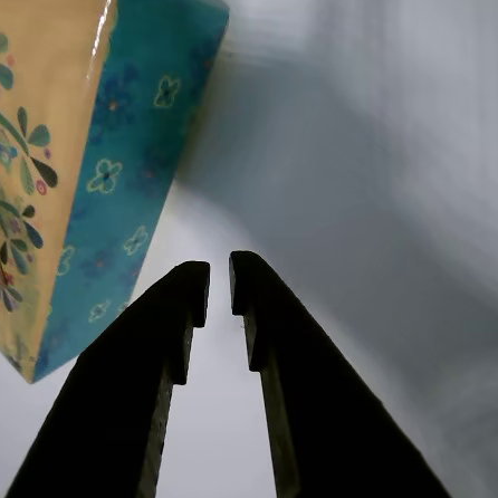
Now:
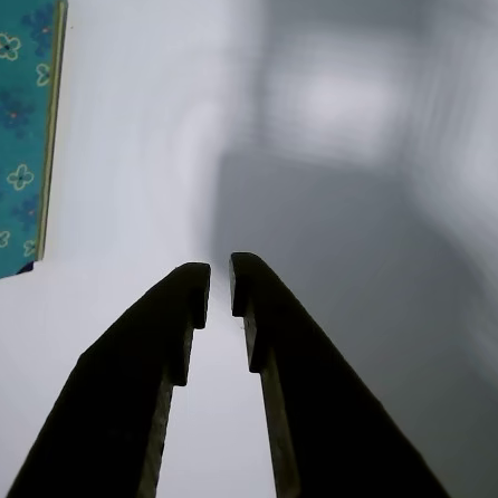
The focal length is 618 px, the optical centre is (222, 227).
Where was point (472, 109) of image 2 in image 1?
out of view
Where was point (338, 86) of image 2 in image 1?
out of view
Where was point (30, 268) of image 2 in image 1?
hidden
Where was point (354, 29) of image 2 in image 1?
out of view
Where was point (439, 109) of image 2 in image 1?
out of view
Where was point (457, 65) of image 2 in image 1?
out of view
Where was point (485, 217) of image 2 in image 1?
out of view
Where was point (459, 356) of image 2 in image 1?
out of view
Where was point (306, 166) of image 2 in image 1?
out of view
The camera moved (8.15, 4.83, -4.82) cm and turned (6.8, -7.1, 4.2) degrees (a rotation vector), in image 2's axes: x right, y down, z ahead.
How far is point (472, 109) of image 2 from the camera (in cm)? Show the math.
Same point in image 1: out of view, so can't triangulate
Estimated depth ≈ 13.6 cm
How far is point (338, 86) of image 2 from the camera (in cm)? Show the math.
Same point in image 1: out of view, so can't triangulate
Estimated depth ≈ 16.2 cm
